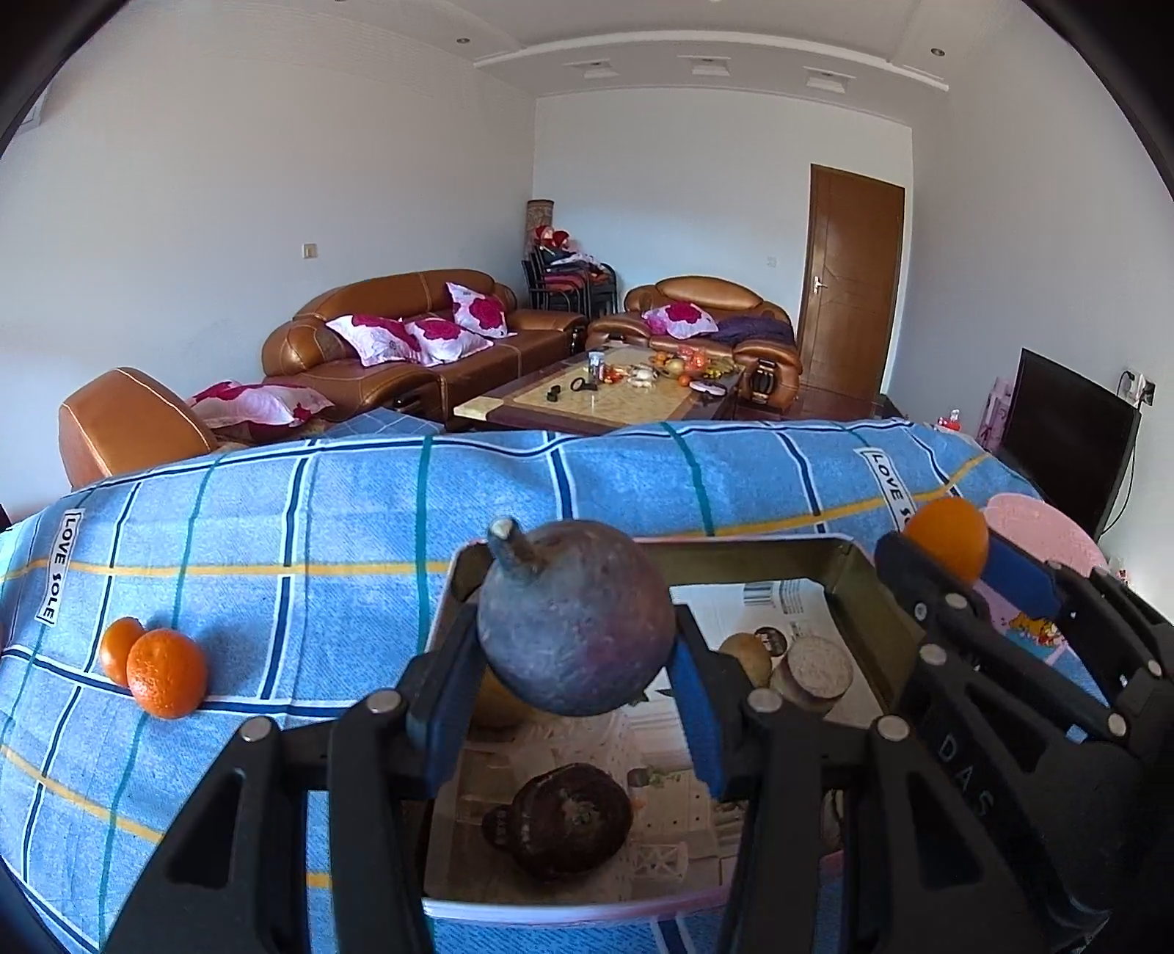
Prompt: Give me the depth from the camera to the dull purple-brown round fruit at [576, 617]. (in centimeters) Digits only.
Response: 8.7

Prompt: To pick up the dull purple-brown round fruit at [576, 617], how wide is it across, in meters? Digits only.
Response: 0.045

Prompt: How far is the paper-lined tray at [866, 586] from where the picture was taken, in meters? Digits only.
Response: 0.187

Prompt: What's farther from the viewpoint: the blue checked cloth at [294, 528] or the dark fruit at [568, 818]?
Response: blue checked cloth

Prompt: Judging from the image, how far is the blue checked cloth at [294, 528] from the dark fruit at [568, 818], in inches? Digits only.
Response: 7.9

